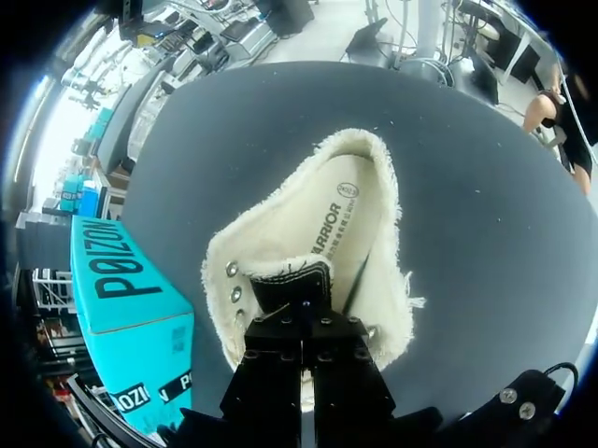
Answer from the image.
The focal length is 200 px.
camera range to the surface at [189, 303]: 8.7 in.
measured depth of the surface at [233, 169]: 8.6 in.
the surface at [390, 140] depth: 6.5 in.
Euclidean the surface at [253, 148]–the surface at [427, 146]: 7.5 in.
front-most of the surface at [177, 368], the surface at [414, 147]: The surface at [414, 147].
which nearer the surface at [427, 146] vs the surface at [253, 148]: The surface at [427, 146].
